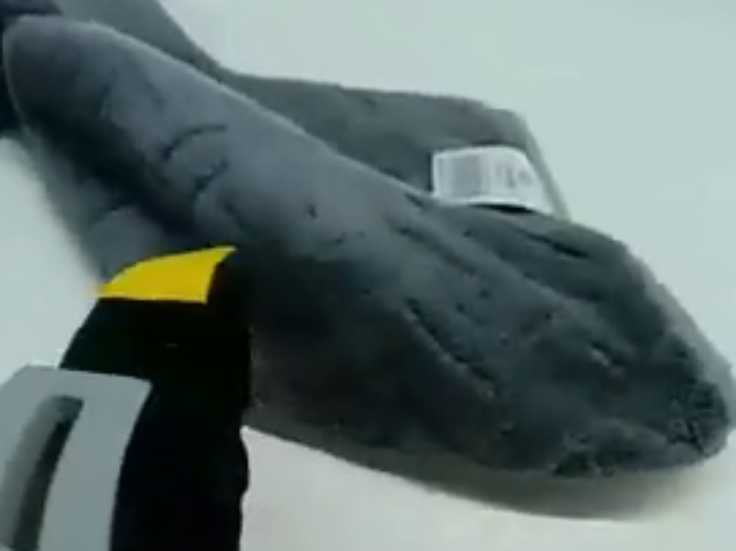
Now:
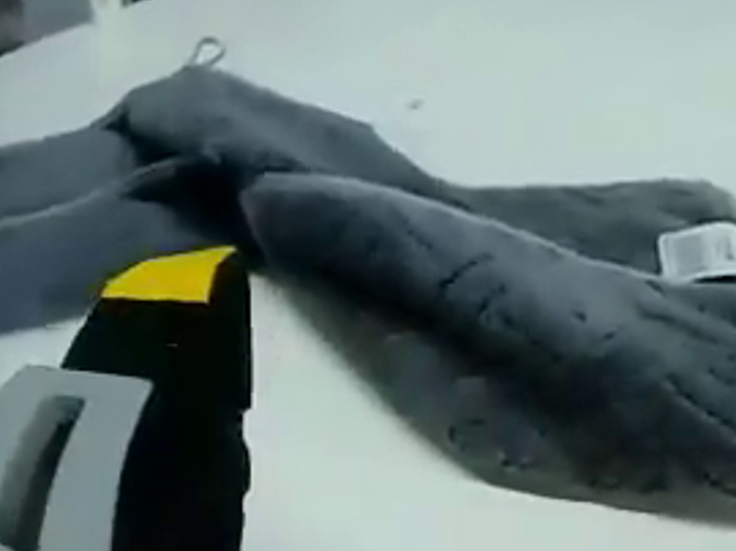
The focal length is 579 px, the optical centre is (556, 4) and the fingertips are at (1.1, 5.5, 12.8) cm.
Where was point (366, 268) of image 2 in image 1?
[91, 121]
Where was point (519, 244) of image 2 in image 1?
[264, 123]
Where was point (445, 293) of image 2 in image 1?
[166, 161]
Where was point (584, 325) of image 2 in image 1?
[314, 223]
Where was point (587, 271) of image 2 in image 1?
[337, 168]
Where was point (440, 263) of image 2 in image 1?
[162, 124]
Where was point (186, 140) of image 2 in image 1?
out of view
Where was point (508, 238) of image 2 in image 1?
[252, 115]
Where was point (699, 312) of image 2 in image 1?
[463, 237]
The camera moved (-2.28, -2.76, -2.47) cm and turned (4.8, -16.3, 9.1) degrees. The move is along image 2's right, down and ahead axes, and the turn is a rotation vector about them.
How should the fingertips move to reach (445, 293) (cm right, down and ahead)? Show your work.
Match in image 1: (166, 161)
Lens distortion: noticeable, but triangulation still works here
Corrected for the turn = (166, 161) rotated by (-4.8, 16.3, -9.1) degrees = (393, 233)
Shift in y = 233 - 293 = -60 px
Pixels from centre = 233 - 4 = 229 px
Depth = (focal length * move down - pixels from centre * move ahead) / shift = (579 * (-2.76) - 229 * (-2.47)) / (-60) = (-1598.04 - (-565.63)) / (-60) = -1032.41 / (-60) = 17.2 cm
Right of the camera ≈ -3.6 cm
Down from the camera ≈ 9.6 cm
Offset = (right, down, depth) - fingertips = (-3.6, 9.6, 17.2) - (1.1, 5.5, 12.8) = (-4.7, 4.1, 4.4) cm
Would the fingertips close on that exact spot? no
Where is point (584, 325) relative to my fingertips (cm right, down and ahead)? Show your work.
Match in image 1: (314, 223)
Lens distortion: too large to triangulate
Depth by eye ≈ 16.4 cm
Right of the camera ≈ 0.9 cm
Down from the camera ≈ 10.3 cm
Offset = (right, down, depth) - fingertips = (0.9, 10.3, 16.4) - (1.1, 5.5, 12.8) = (-0.2, 4.8, 3.6) cm
Would the fingertips close on that exact spot? no
